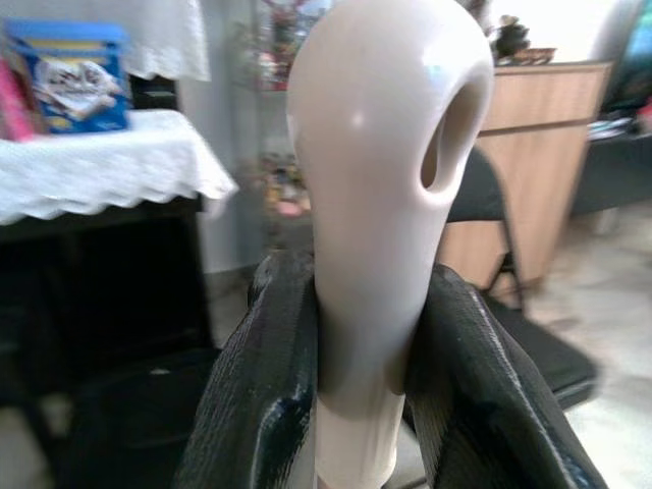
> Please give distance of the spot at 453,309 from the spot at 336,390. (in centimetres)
3.1
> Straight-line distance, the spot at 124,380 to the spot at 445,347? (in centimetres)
98.0
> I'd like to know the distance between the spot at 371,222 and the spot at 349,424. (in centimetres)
5.1
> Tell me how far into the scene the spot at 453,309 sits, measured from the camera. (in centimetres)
6.9
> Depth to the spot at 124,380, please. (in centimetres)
88.2
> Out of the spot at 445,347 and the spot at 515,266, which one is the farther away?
spot at 515,266
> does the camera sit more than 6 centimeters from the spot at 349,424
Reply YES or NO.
YES
